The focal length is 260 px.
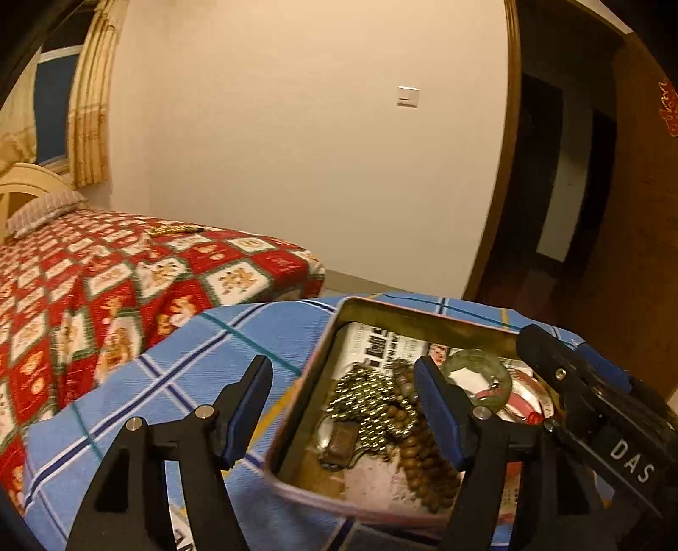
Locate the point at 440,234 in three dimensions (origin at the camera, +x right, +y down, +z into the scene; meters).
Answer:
(0.471, -0.274, 1.155)

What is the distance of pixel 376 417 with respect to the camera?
0.480 ft

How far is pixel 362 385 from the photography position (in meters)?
0.161

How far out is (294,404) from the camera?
0.126 meters

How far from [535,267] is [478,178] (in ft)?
6.999

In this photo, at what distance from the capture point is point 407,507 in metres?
0.111

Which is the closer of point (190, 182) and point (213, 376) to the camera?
point (213, 376)

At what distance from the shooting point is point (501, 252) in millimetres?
2452

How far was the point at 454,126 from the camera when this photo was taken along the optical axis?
0.885 metres

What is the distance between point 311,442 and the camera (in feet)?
0.479

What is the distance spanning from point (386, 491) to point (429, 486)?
2.6cm

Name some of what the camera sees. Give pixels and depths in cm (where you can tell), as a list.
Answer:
- brass bead chain (373, 407)
- bed (127, 280): 27.1 cm
- open tin (383, 308): 20.6 cm

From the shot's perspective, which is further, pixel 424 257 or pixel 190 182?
pixel 190 182

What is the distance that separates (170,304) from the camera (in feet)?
0.851

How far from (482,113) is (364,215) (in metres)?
0.766

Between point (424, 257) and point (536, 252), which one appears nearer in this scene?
point (424, 257)

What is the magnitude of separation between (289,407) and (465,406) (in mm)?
84

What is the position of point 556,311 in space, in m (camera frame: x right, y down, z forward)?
(1.755, 0.155, 1.591)
